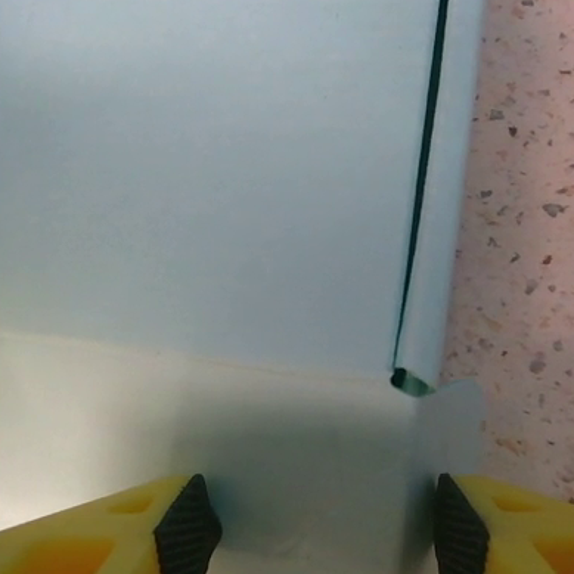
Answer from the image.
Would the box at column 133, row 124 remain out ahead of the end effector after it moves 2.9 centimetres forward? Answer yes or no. Yes
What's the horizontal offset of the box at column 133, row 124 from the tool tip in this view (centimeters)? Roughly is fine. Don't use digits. Three centimetres to the left
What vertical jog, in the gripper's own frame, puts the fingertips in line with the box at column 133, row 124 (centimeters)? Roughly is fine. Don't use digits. Five centimetres up
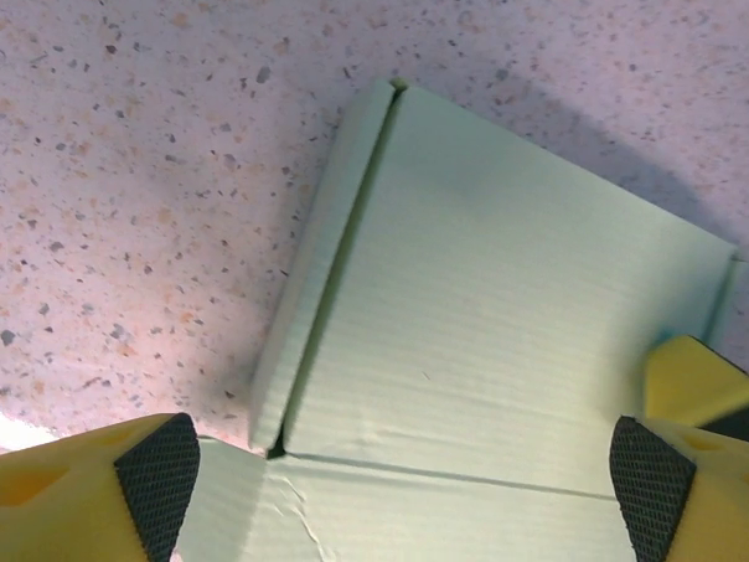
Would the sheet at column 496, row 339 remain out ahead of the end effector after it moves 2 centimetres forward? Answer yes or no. Yes
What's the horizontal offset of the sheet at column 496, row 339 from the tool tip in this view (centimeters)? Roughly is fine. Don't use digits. Three centimetres to the right
